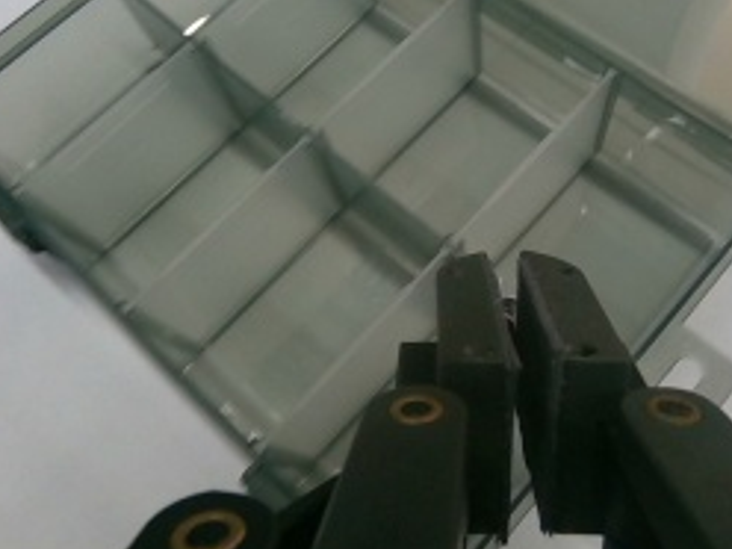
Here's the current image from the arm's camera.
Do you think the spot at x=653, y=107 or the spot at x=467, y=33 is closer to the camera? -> the spot at x=653, y=107
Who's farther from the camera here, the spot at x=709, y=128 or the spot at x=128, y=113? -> the spot at x=128, y=113
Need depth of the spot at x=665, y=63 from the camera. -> 0.200 m
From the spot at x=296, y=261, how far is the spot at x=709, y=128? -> 0.122 m
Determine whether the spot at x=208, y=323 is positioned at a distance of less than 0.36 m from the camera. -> yes
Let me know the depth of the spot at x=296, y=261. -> 0.201 m
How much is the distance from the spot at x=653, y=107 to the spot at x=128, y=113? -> 0.141 m
